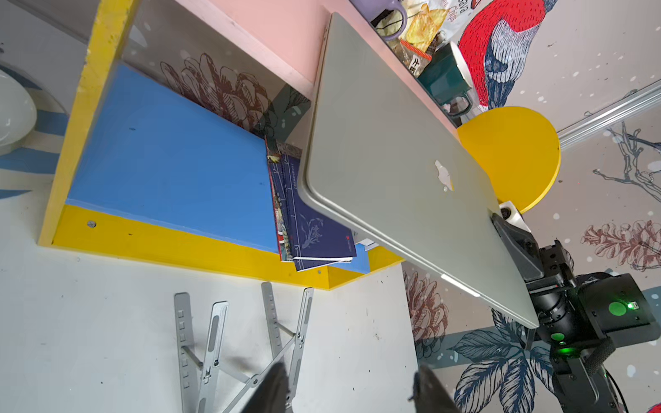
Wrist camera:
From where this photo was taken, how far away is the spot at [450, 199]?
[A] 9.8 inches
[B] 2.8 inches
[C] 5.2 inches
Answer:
A
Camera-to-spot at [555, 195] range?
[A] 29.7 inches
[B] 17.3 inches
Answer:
A
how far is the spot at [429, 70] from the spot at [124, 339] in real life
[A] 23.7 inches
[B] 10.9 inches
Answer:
A
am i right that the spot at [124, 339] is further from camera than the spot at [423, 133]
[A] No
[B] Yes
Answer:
B
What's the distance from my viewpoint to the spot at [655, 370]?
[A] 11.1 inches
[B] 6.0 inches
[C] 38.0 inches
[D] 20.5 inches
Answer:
D
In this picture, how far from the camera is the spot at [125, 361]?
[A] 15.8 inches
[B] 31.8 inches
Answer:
A
